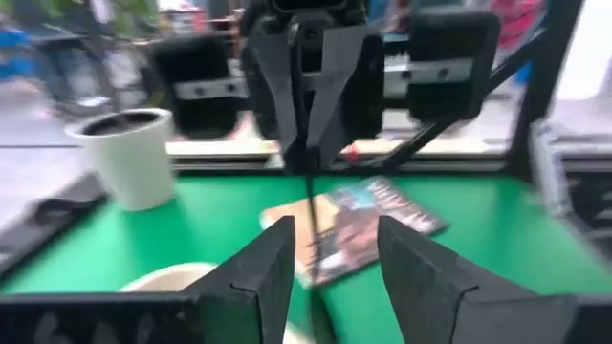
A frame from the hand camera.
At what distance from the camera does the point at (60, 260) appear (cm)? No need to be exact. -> 46 cm
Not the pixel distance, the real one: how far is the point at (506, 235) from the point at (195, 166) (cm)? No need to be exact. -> 62 cm
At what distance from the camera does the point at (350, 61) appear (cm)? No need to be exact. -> 16 cm
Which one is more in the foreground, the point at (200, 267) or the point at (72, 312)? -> the point at (72, 312)
